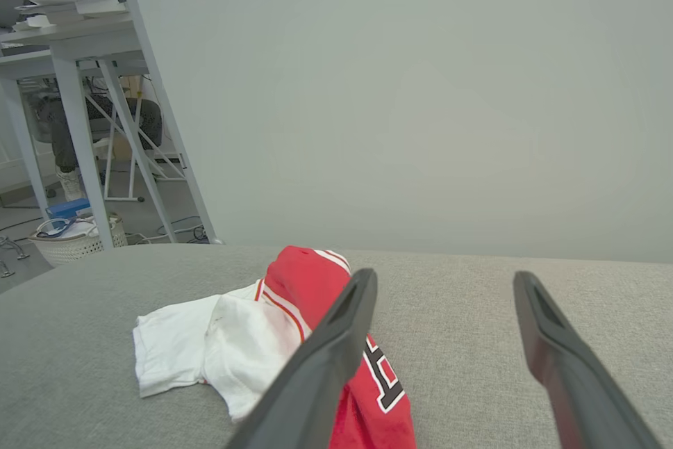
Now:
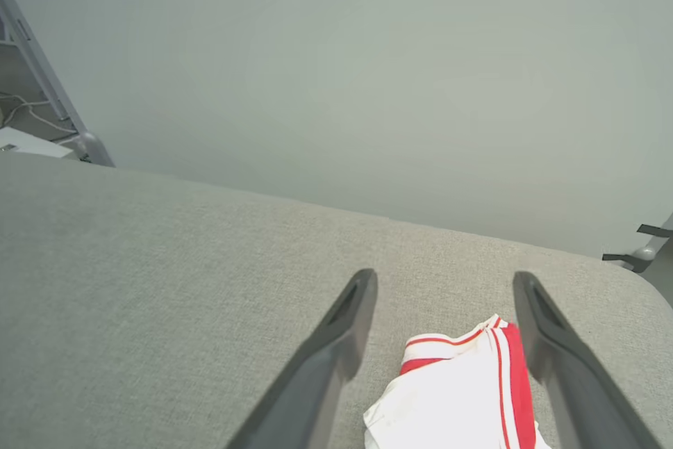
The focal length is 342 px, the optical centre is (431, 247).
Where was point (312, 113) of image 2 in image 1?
[410, 190]
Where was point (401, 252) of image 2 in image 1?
[525, 268]
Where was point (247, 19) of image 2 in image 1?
[362, 124]
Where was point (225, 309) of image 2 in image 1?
[396, 312]
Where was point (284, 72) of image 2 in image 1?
[388, 160]
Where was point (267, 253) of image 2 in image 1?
[413, 276]
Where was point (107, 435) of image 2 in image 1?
hidden
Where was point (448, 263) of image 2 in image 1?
[571, 272]
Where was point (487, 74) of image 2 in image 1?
[559, 131]
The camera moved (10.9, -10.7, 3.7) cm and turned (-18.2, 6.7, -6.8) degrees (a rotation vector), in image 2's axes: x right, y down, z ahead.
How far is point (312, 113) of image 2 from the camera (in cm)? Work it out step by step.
In image 1: (410, 190)
Lens distortion: small
Corrected for the turn = (410, 190) rotated by (18.2, -6.7, 6.8) degrees = (379, 61)
Disparity in x = 379 - 312 = 67 px
Pixels from centre = 379 - 431 = -52 px
Depth = (focal length * move right - pixels from centre * move ahead) / disparity = (342 * 10.9 - (-52) * 3.7) / 67 = (3727.8 - (-192.4)) / 67 = 3920.2 / 67 = 58.5 cm
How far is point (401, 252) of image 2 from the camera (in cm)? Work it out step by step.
In image 1: (525, 268)
Lens distortion: small
Corrected for the turn = (525, 268) rotated by (18.2, -6.7, 6.8) degrees = (488, 167)
Disparity in x = 488 - 401 = 87 px
Pixels from centre = 488 - 431 = 57 px
Depth = (focal length * move right - pixels from centre * move ahead) / disparity = (342 * 10.9 - 57 * 3.7) / 87 = (3727.8 - 210.9) / 87 = 3516.9 / 87 = 40.4 cm
